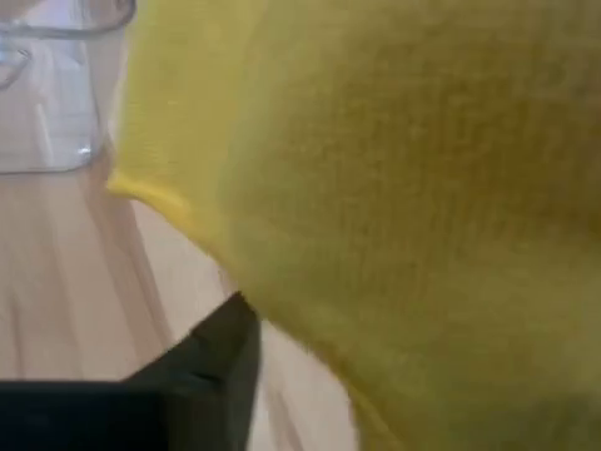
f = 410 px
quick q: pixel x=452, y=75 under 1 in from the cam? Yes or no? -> no
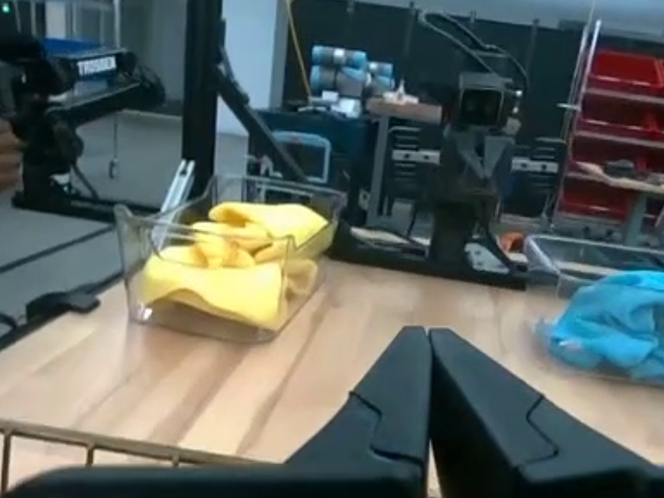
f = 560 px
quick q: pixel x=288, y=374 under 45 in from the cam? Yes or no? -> yes
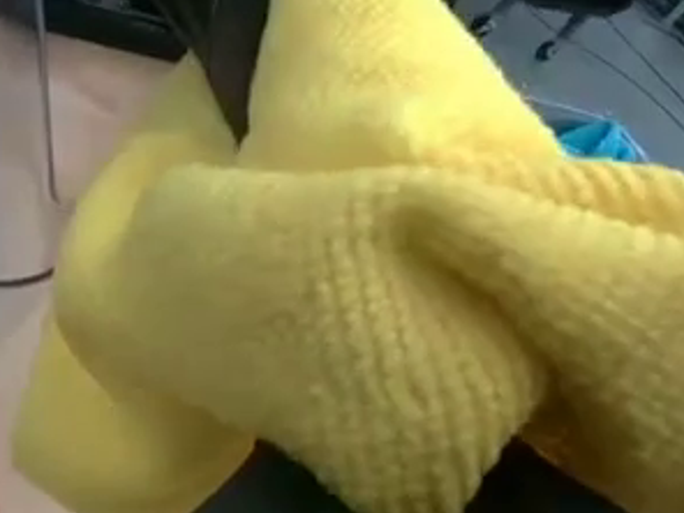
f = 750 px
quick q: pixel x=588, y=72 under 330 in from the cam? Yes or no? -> yes
